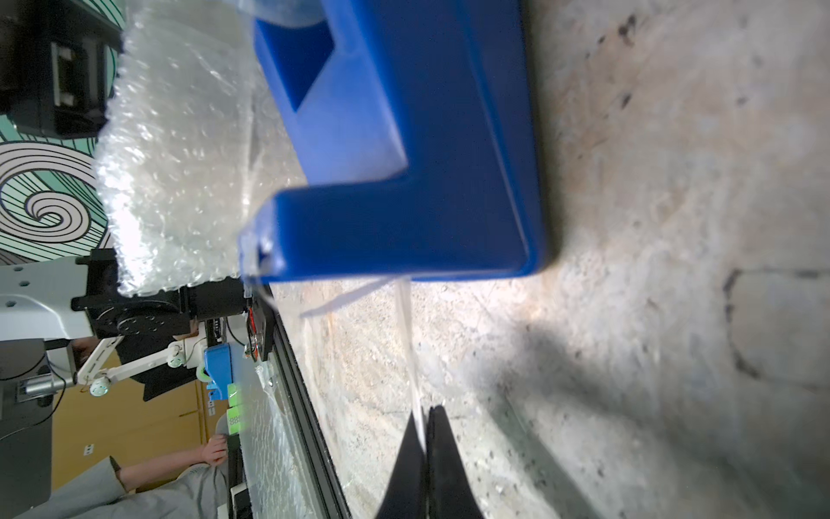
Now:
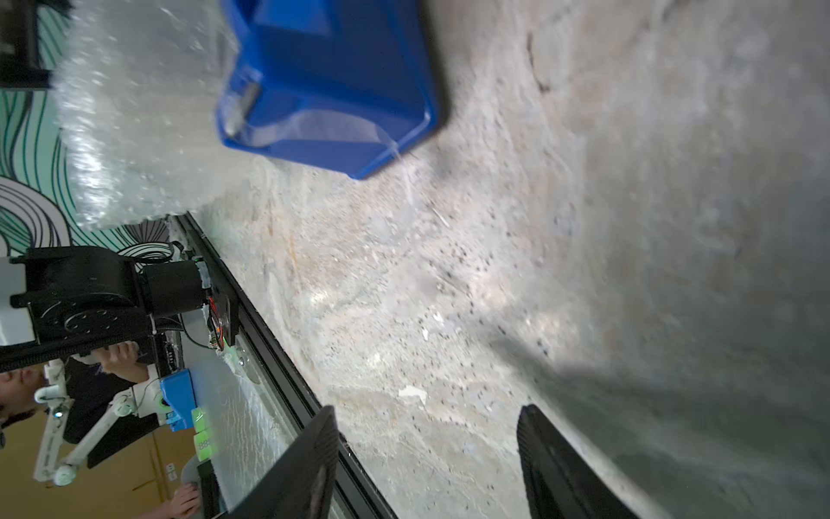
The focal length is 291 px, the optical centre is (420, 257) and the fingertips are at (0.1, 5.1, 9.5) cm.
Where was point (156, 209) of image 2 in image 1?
[195, 278]
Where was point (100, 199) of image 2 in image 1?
[138, 268]
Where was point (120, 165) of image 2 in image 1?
[159, 239]
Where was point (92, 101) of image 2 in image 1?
[131, 180]
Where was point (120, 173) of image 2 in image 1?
[159, 246]
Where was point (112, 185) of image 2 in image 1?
[151, 257]
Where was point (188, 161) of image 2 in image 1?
[231, 230]
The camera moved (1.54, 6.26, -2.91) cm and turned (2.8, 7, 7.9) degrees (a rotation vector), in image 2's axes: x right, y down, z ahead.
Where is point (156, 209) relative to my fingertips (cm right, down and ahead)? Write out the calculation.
Same point in image 1: (195, 278)
Lens distortion: small
Corrected for the turn = (195, 278) rotated by (-2.8, -7, -7.9) degrees = (137, 333)
Disparity in y = 333 − 209 = 124 px
Pixels from centre = 333 − 257 = 76 px
Depth = (focal length × move down − pixels from centre × move ahead) / disparity = (291 × 6.26 − 76 × (-2.91)) / 124 = (1821.66 − (-221.16)) / 124 = 2042.82 / 124 = 16.5 cm
Right of the camera ≈ -15.0 cm
Down from the camera ≈ -2.5 cm
Offset = (right, down, depth) − fingertips = (-15.0, -2.5, 16.5) − (0.1, 5.1, 9.5) = (-15.1, -7.6, 7.0) cm
Is that point where the fingertips would close? no
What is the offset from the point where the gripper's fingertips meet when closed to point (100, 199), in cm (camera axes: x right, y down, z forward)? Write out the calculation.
Same point in image 1: (138, 268)
Lens distortion: small
Corrected for the turn = (138, 268) rotated by (-2.8, -7, -7.9) degrees = (63, 332)
Disparity in y = 332 − 199 = 133 px
Pixels from centre = 332 − 257 = 75 px
Depth = (focal length × move down − pixels from centre × move ahead) / disparity = (291 × 6.26 − 75 × (-2.91)) / 133 = (1821.66 − (-218.25)) / 133 = 2039.91 / 133 = 15.3 cm
Right of the camera ≈ -16.9 cm
Down from the camera ≈ -2.8 cm
Offset = (right, down, depth) − fingertips = (-16.9, -2.8, 15.3) − (0.1, 5.1, 9.5) = (-17.0, -7.9, 5.8) cm
Is that point where the fingertips would close? no
